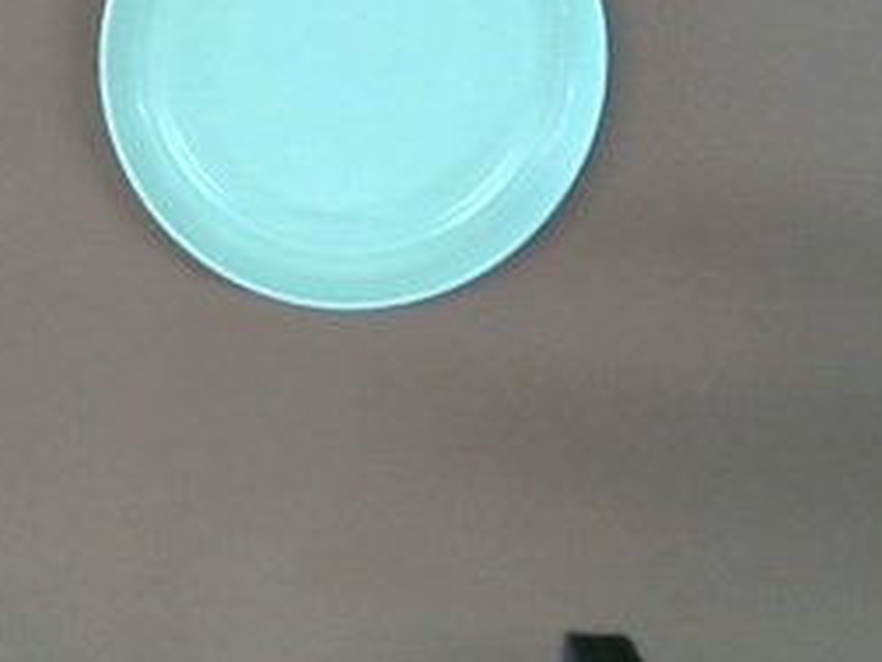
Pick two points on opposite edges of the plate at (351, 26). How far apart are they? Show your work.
Actual size ≈ 19.6 cm
Opposite edges: (103, 59), (603, 59)
Size in the image = 603 - 103 = 500 px
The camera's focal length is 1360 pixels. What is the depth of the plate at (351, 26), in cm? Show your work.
Distance = focal length × actual size / size in the image = 1360 × 19.6 / 500 = 53.3 cm
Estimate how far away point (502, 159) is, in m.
0.552
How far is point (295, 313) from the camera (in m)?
0.580
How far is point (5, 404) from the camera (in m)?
0.596
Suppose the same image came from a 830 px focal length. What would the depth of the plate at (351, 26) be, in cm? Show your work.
Distance = focal length × actual size / size in the image = 830 × 19.6 / 500 = 32.5 cm
